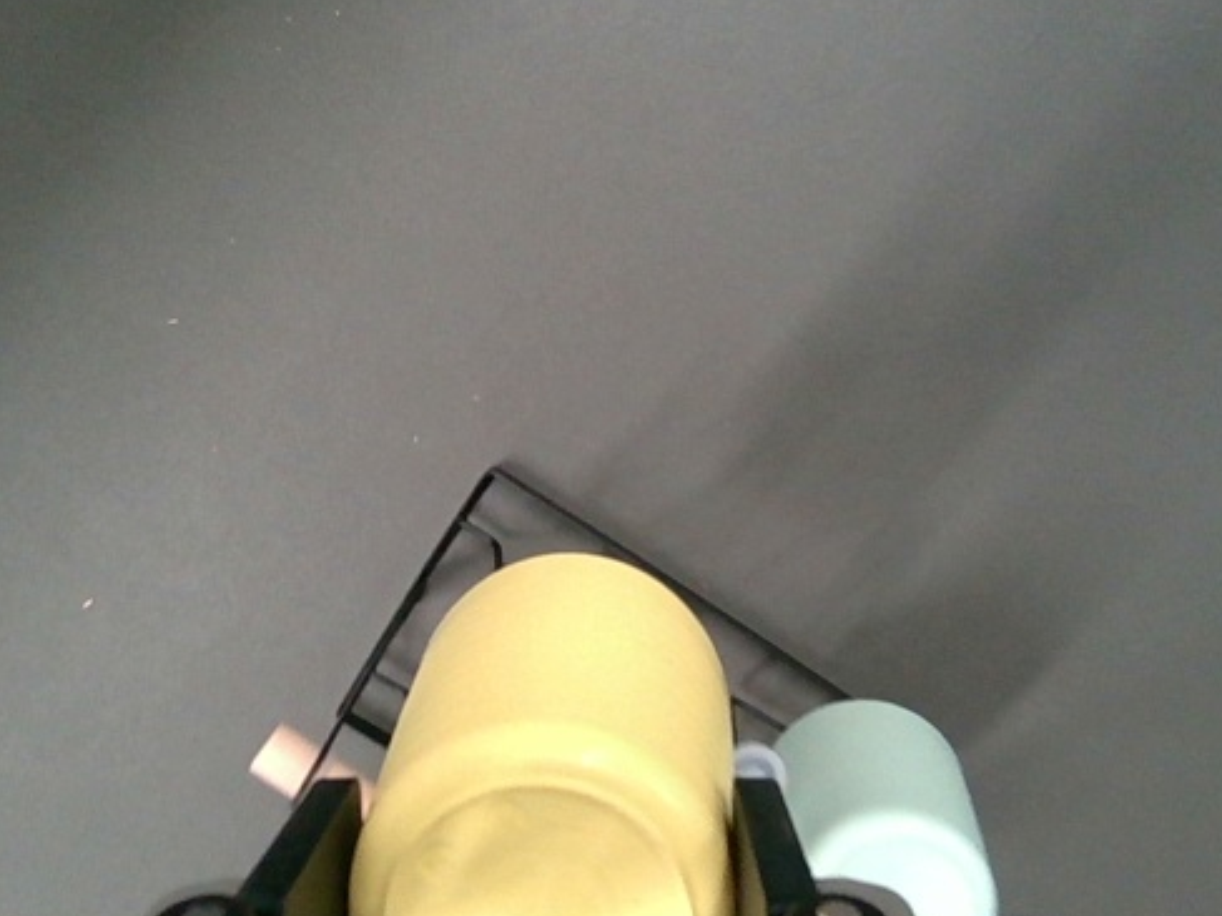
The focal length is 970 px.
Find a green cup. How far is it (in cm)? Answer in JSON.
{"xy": [887, 814], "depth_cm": 28.1}
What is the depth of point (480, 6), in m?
0.38
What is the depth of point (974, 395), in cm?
41.1
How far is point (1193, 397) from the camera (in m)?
0.41
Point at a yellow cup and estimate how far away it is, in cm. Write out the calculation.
Pixel: (545, 846)
Endpoints: (365, 823), (731, 823)
Size in the image = 731 − 365 = 366 px
Physical size ≈ 5.3 cm
Depth = focal length × physical size ÷ size in the image = 970 × 5.3 ÷ 366 = 14.0 cm
